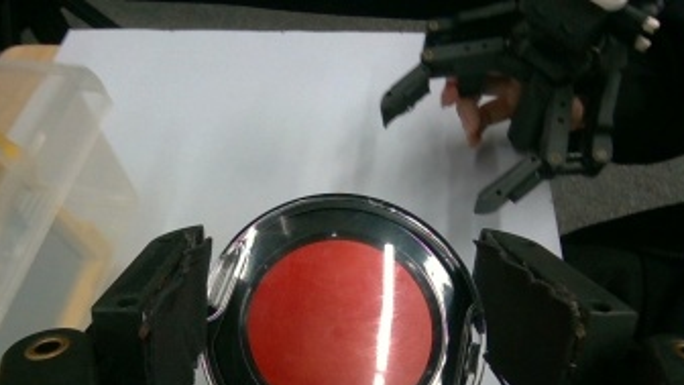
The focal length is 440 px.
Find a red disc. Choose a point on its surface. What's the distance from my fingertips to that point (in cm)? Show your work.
Where the fingertips would meet: at (339, 270), depth ≈ 11.2 cm
Red disc: at (338, 316), depth ≈ 8.0 cm
Ahead = object depth − fingertip depth = 8.0 − 11.2 = -3.2 cm
Right of the fingertips ≈ -0.3 cm
Down from the fingertips ≈ 0.7 cm
Total distance = √(ahead² + right² + down²) = √((-3.2)² + (-0.3)² + 0.7²) = 3.3 cm
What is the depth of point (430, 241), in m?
0.09
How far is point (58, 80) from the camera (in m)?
0.16
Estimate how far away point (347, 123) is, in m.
0.40
